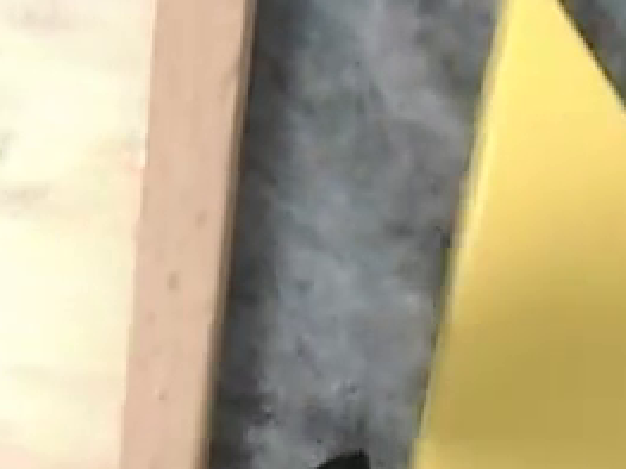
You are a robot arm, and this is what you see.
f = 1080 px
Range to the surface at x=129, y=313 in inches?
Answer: 5.6
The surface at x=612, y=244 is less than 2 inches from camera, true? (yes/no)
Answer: no
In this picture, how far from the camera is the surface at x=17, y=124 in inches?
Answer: 5.4
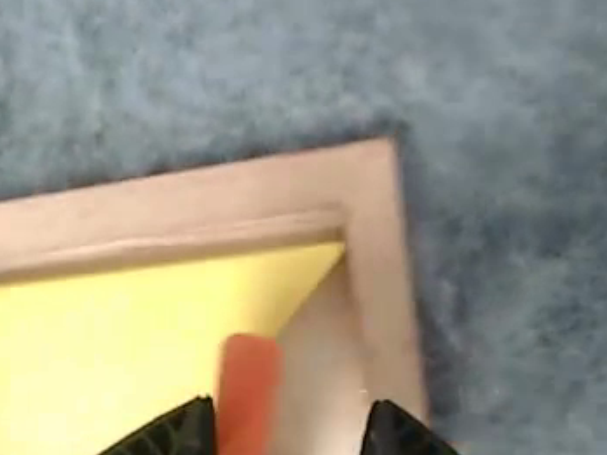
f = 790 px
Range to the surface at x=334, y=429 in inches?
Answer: 5.7
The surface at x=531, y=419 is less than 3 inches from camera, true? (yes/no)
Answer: no
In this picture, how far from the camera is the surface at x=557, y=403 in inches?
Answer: 5.8
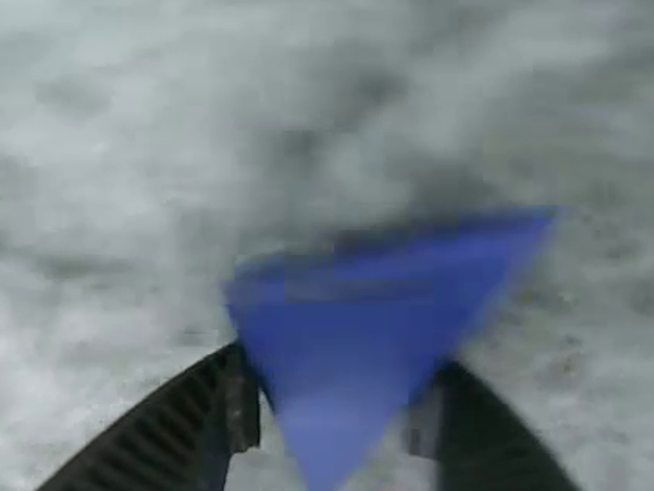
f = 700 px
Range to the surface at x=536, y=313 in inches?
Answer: 4.4
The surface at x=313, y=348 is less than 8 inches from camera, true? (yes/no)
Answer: yes
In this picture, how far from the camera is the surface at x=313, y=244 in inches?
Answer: 4.2
